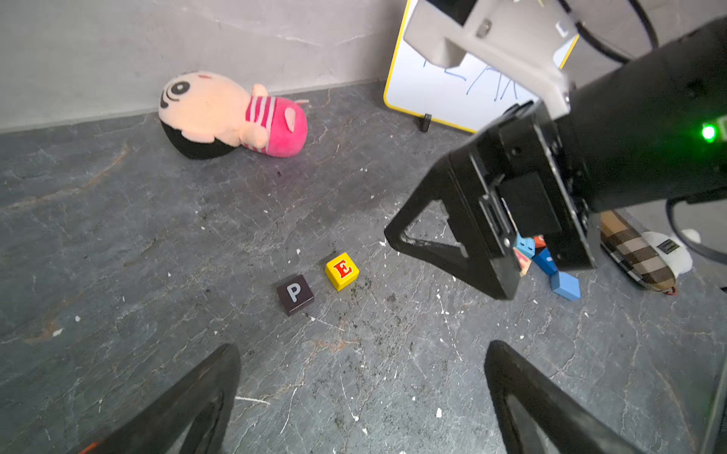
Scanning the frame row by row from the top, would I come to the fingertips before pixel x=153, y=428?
Yes
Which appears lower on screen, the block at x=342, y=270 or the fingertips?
The fingertips
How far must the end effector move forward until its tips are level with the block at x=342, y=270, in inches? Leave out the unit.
6.8
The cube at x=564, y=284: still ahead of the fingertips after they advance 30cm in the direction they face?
No
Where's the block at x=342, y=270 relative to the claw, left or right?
left
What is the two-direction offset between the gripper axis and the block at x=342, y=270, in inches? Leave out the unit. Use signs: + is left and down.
[1.0, 3.7]
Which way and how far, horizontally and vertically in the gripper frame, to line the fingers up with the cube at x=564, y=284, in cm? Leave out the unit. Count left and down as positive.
[-28.4, 15.4]
